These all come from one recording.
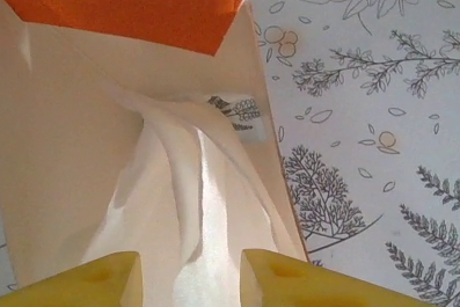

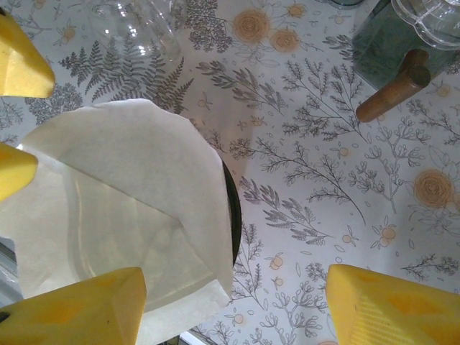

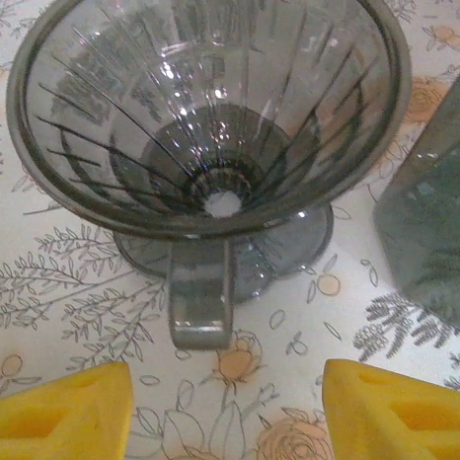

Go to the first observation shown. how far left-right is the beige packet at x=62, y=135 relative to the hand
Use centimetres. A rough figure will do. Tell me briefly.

6 centimetres to the left or so.

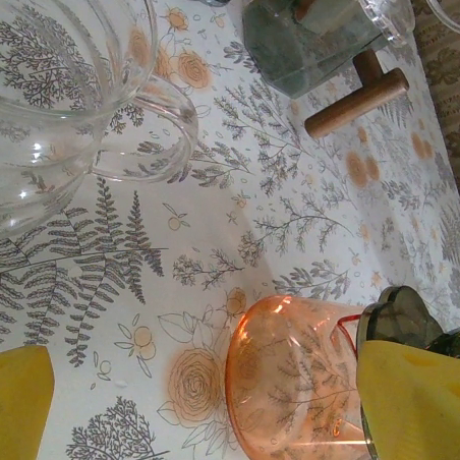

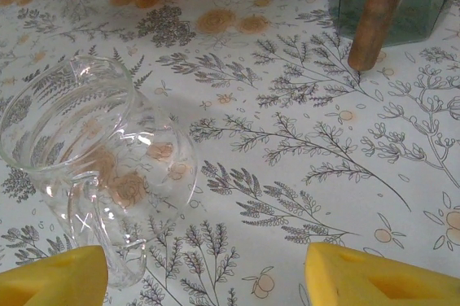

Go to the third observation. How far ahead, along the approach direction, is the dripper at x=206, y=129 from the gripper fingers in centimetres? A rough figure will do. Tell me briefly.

8 centimetres or so.

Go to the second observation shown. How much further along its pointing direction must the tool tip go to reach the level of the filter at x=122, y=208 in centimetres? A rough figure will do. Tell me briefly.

5 centimetres or so.

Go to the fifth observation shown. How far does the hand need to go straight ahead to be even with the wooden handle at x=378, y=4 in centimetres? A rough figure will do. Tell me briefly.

Approximately 14 centimetres.

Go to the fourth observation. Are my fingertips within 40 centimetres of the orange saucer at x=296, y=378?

Yes.

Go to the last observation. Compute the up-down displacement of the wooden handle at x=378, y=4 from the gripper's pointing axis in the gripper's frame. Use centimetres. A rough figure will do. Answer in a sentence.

I'd say 6 centimetres up.

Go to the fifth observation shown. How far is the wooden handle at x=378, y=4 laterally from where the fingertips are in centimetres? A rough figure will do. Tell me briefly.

11 centimetres to the right, roughly.

